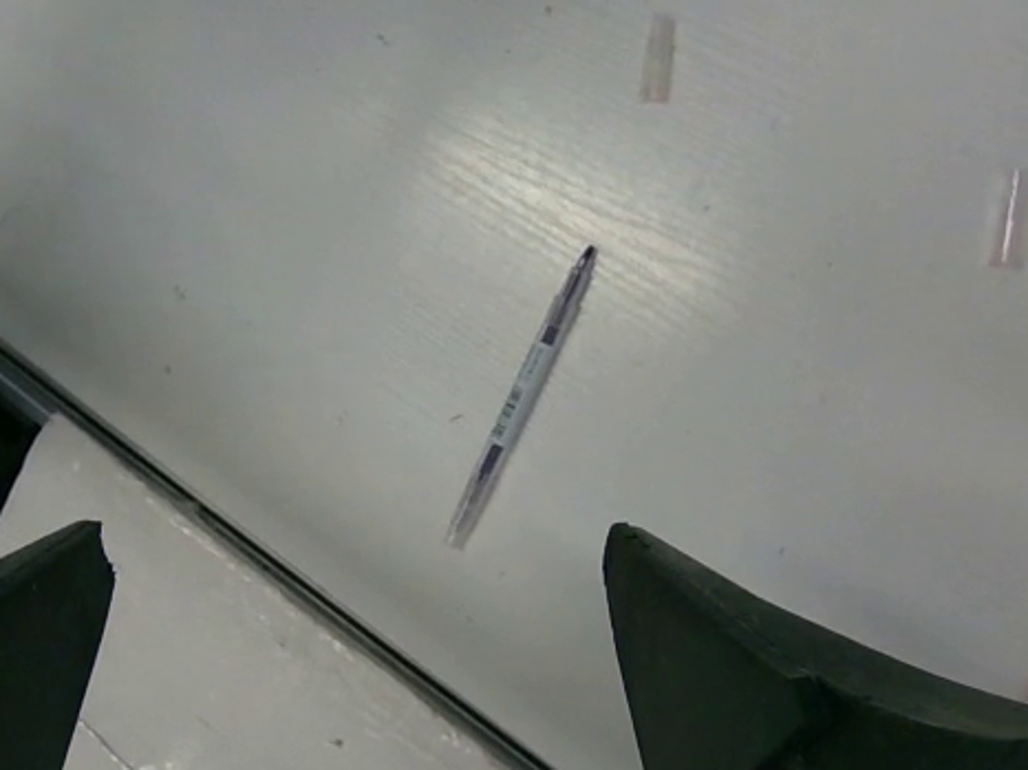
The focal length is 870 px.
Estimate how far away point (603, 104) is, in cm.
36.1
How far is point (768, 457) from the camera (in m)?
0.343
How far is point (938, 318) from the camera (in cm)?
31.7
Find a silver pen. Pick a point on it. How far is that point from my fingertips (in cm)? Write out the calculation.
Where the fingertips would meet: pixel (353, 544), depth: about 14.9 cm
Silver pen: pixel (523, 396), depth: about 37.6 cm
Forward = object depth - fingertip depth = 37.6 - 14.9 = 22.7 cm
Right of the fingertips: about 6.5 cm
Down from the fingertips: about -3.5 cm
Distance = sqrt(forward^2 + right^2 + down^2) = sqrt(22.7^2 + 6.5^2 + (-3.5)^2) = 23.9 cm
